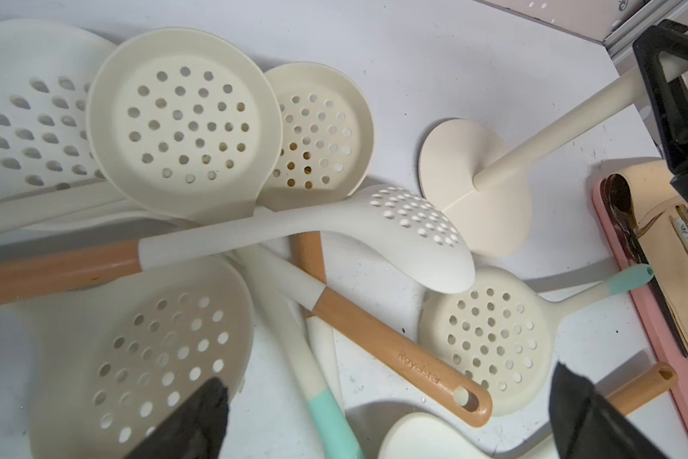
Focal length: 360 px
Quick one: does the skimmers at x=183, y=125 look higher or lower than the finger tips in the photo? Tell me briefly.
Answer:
The skimmers at x=183, y=125 is higher in the photo.
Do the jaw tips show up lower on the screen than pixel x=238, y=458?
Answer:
No.
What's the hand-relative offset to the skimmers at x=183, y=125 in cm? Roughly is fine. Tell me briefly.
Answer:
The fingertips need to go 13 centimetres to the left, 2 centimetres up and 15 centimetres forward.
